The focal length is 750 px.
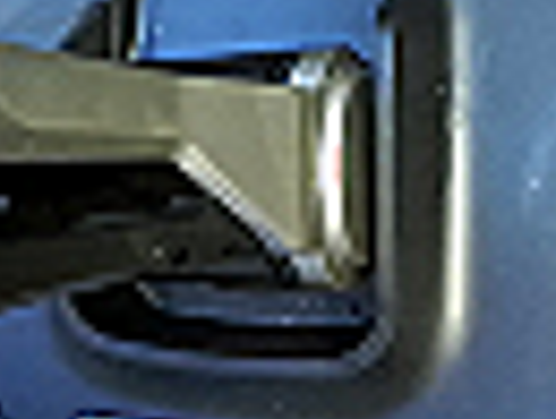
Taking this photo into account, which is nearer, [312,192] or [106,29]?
[312,192]

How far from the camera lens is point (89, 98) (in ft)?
0.76

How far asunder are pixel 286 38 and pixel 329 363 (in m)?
0.20

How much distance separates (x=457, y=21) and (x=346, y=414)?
22.3 centimetres

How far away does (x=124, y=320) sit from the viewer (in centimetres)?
47.1

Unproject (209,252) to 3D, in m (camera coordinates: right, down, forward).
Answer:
(-0.028, 0.017, 0.306)

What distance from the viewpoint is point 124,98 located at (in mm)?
246

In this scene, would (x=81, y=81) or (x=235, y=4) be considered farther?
(x=235, y=4)

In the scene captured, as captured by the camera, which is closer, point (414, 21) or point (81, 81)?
point (81, 81)

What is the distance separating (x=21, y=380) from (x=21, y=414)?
0.076 feet

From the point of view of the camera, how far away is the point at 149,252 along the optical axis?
0.28 metres

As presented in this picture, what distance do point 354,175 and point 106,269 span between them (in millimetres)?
154

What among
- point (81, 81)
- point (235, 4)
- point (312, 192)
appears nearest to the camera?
point (81, 81)

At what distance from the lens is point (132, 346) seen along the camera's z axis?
0.45 meters

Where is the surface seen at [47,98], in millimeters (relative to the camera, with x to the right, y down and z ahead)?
(-67, -32, 213)

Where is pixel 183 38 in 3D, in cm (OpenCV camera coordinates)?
(-6.3, -11.5, 49.8)

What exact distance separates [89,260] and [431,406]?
0.23 m

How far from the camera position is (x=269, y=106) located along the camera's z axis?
322 mm

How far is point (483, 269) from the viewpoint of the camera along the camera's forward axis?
0.39 meters

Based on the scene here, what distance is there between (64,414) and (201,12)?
28.1 cm

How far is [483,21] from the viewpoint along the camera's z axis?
1.310ft

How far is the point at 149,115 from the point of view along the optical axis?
258 millimetres

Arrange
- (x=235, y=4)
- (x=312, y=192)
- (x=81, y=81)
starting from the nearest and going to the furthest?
(x=81, y=81)
(x=312, y=192)
(x=235, y=4)
